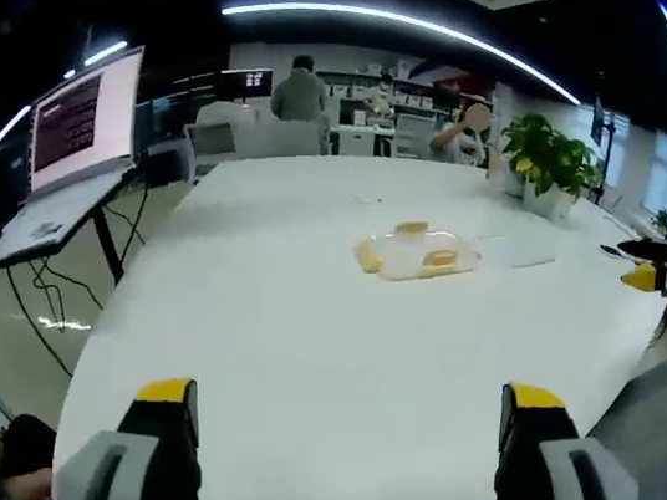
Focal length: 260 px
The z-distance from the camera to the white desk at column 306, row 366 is 22.6 centimetres.
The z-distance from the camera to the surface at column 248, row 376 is 21.2 centimetres.
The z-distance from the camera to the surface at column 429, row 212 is 57.0 centimetres.
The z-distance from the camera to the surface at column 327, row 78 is 449.2 centimetres.
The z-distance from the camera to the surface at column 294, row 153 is 144.8 centimetres.
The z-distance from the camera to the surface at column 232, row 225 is 48.7 centimetres.
